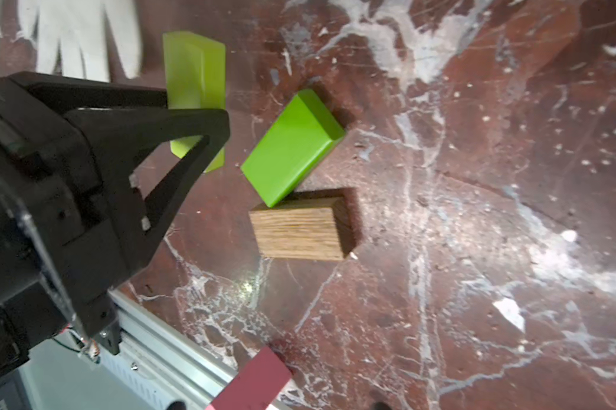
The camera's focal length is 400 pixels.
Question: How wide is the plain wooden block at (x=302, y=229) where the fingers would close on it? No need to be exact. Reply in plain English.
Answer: The plain wooden block at (x=302, y=229) is roughly 3 centimetres across.

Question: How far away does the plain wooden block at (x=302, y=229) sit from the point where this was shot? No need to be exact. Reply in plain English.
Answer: The plain wooden block at (x=302, y=229) has a depth from the camera of 22 centimetres.

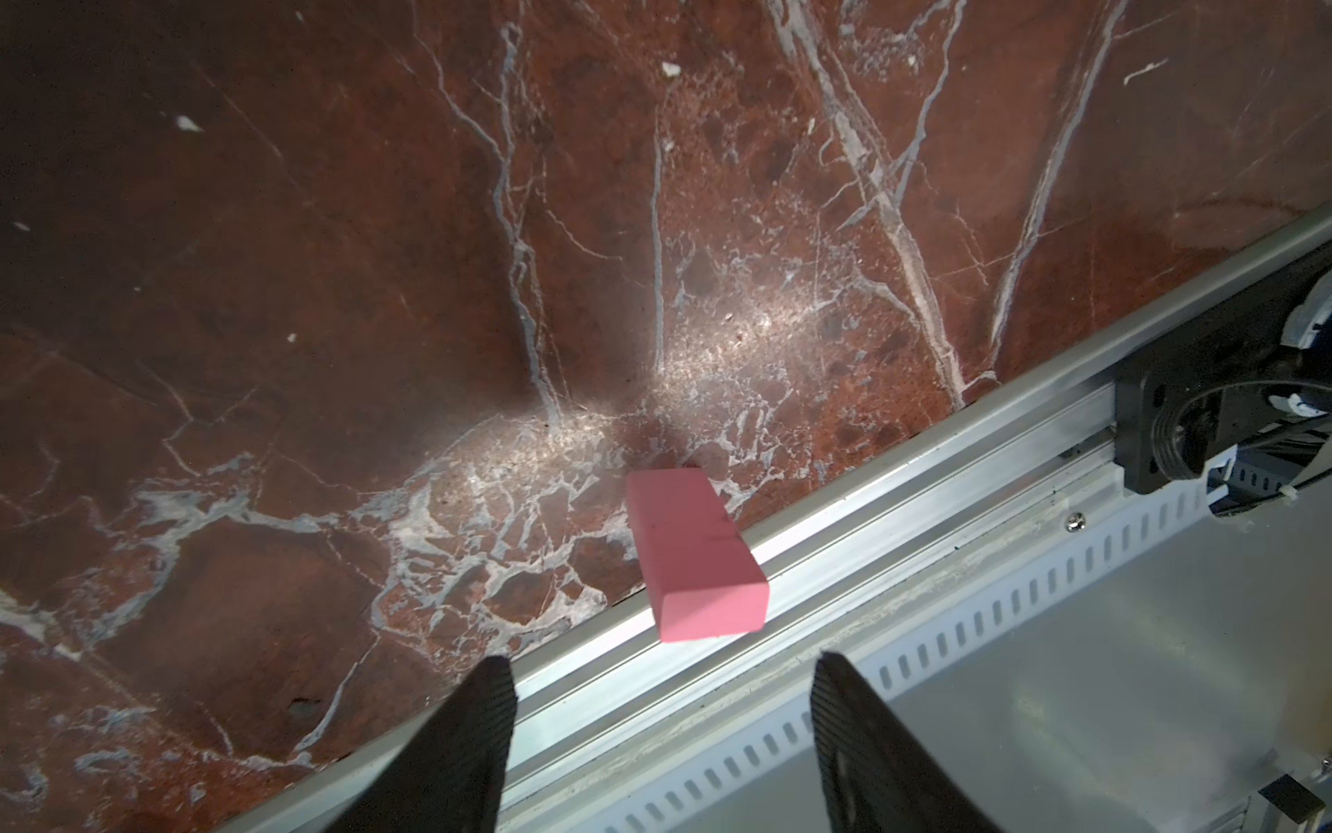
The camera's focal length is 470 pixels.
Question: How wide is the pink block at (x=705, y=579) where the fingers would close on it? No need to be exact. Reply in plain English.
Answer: The pink block at (x=705, y=579) is roughly 3 centimetres across.

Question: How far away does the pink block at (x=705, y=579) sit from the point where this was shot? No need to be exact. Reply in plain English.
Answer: The pink block at (x=705, y=579) has a depth from the camera of 12 centimetres.

